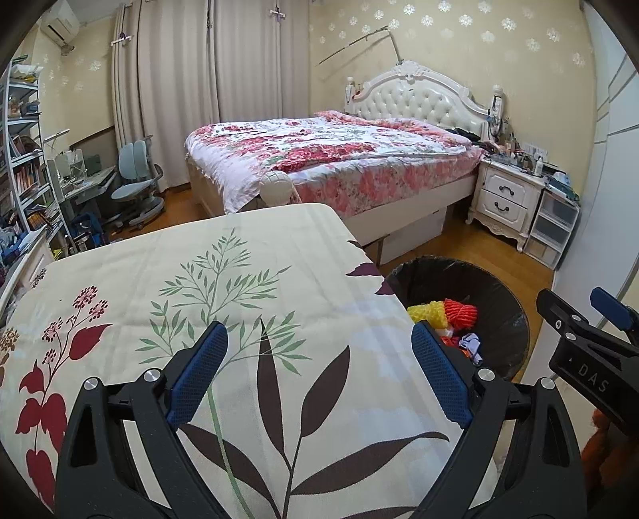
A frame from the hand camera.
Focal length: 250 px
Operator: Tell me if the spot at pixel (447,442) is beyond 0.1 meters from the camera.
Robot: yes
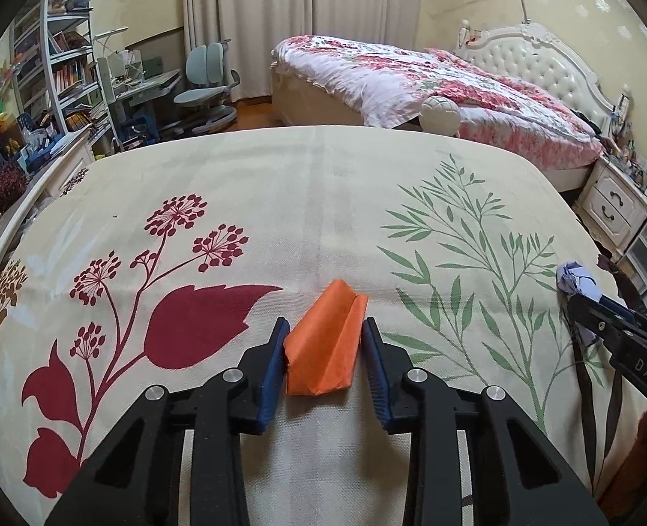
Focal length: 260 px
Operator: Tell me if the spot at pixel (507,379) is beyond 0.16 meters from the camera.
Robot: no
